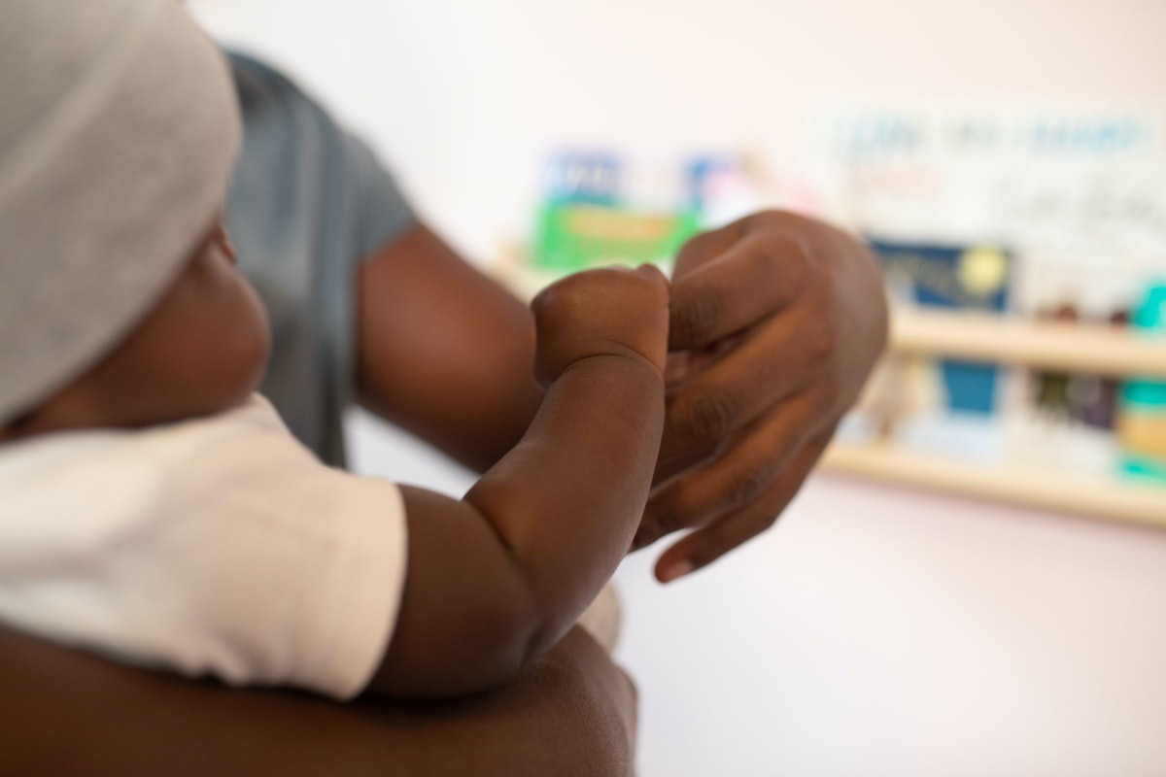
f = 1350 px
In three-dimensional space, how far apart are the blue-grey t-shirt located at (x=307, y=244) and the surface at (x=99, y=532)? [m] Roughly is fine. 0.36 metres
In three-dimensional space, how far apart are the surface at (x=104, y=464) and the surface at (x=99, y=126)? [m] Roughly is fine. 0.10 metres
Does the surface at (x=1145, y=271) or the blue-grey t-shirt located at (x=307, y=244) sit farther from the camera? the surface at (x=1145, y=271)
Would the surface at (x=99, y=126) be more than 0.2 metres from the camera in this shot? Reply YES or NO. YES
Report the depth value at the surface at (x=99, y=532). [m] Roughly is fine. 0.41 metres
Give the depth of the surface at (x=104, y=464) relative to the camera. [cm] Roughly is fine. 42 centimetres
